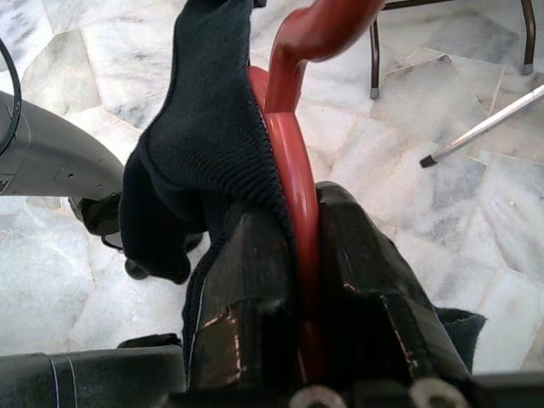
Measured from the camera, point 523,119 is 37.5 inches away.
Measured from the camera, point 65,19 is 45.3 inches away.
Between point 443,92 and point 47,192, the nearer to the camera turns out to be point 47,192.
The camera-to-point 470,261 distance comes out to 32.0 inches.
